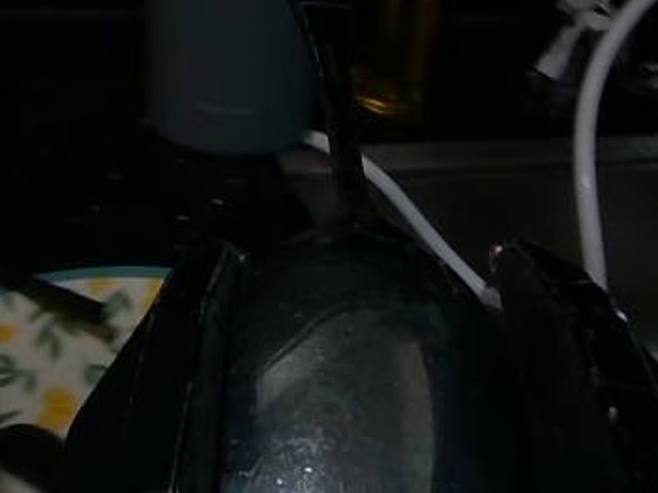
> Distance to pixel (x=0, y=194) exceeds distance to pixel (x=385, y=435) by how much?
Approximately 12.4 inches.
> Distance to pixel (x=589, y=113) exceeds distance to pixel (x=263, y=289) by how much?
Approximately 12.5 inches.
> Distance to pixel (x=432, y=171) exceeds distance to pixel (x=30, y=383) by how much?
Approximately 10.7 inches.
